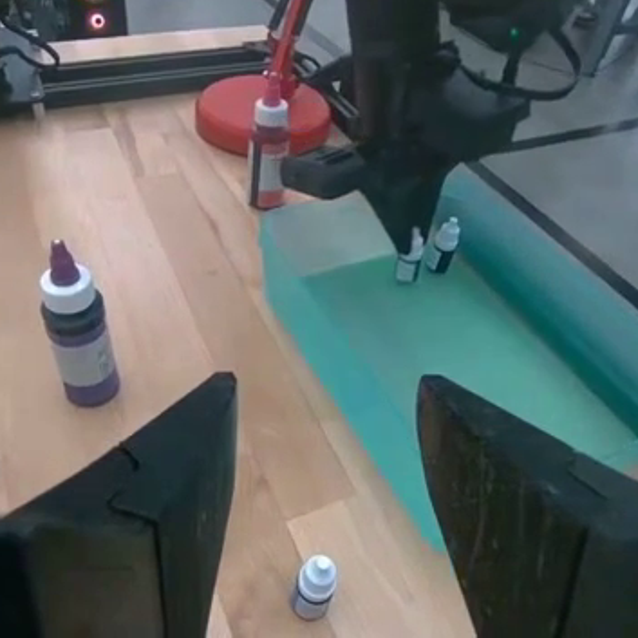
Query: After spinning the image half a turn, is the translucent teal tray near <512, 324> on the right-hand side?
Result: no
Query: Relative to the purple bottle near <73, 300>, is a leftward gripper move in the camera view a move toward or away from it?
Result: toward
